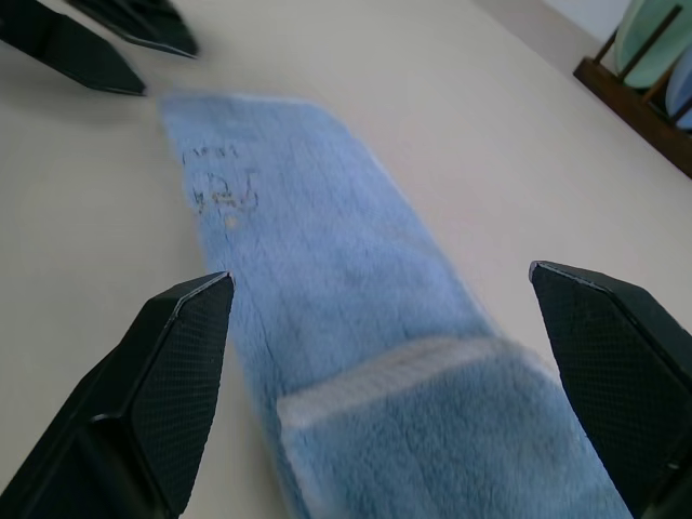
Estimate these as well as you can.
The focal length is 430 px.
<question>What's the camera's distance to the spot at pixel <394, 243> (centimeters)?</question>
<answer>approx. 20.9 cm</answer>
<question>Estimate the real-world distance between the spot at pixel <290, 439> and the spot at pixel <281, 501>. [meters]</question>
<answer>approx. 0.018 m</answer>
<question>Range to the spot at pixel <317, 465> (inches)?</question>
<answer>approx. 5.1 in</answer>
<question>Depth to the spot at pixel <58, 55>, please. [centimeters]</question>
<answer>approx. 19.6 cm</answer>
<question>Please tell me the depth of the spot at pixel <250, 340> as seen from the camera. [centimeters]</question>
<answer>approx. 15.6 cm</answer>
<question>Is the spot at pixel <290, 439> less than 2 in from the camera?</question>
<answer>no</answer>
